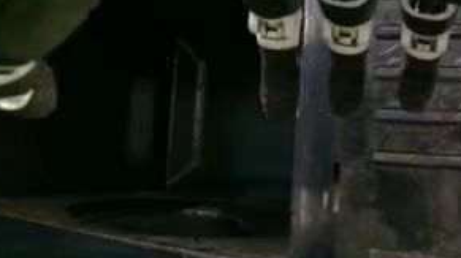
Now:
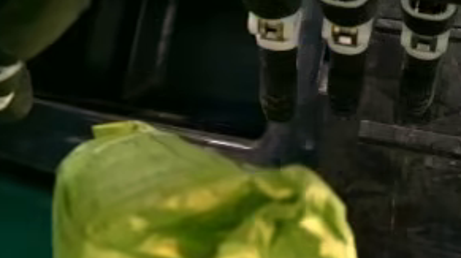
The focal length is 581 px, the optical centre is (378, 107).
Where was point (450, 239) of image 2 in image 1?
out of view
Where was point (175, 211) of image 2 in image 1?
out of view
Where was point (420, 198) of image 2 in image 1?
out of view
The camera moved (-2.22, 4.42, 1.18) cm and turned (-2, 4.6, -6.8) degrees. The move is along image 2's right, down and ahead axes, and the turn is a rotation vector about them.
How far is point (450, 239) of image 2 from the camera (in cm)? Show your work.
In image 1: out of view, so can't triangulate
Depth ≈ 21.3 cm
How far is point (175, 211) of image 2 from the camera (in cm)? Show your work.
In image 1: out of view, so can't triangulate
Depth ≈ 7.8 cm
